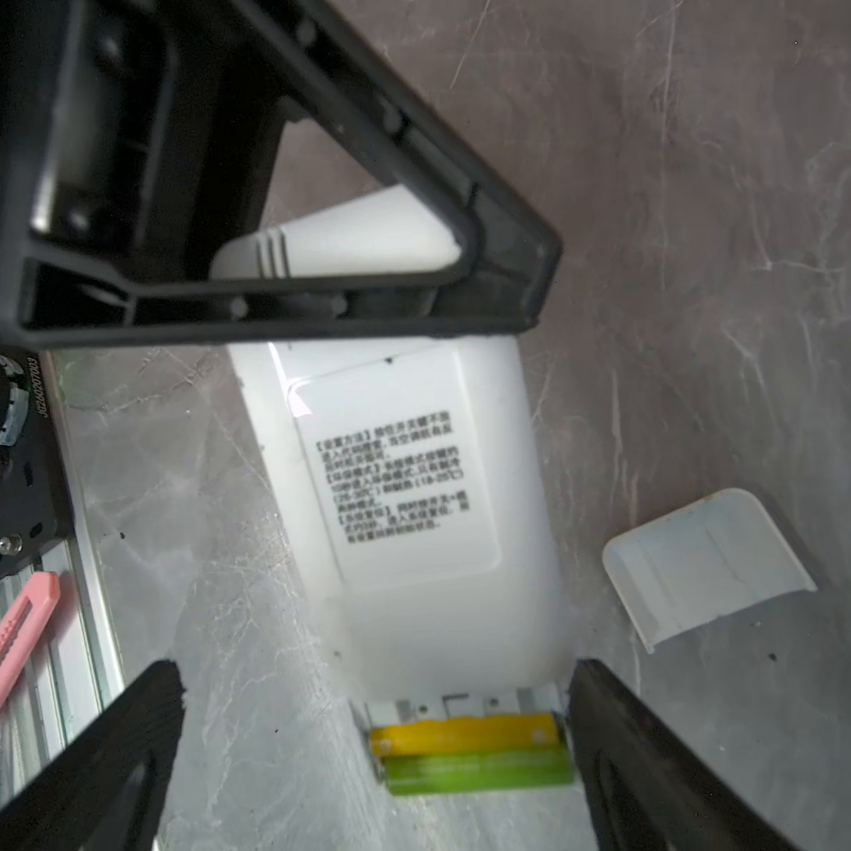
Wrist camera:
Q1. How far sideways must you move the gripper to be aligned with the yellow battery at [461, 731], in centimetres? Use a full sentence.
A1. The side-to-side move that centers the gripper on the yellow battery at [461, 731] is 2.0 centimetres right.

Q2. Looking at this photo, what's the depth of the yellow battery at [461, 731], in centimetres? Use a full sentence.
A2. The distance between the lens and the yellow battery at [461, 731] is 10.4 centimetres.

